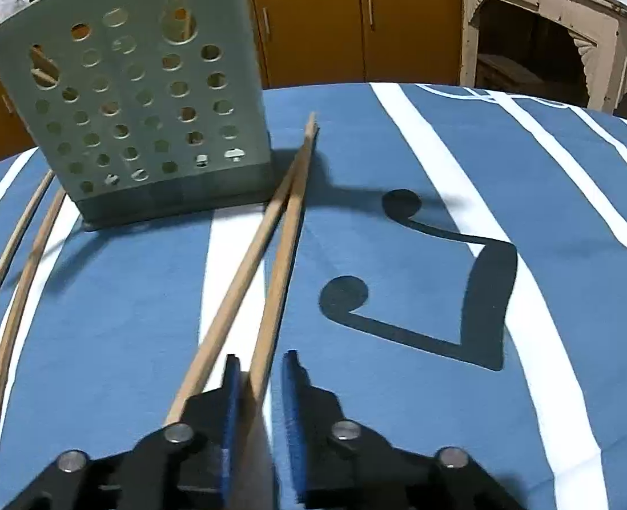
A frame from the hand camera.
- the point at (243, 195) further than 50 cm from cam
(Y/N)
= N.
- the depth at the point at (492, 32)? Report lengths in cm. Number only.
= 106.7
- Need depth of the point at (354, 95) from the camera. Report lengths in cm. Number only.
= 30.0
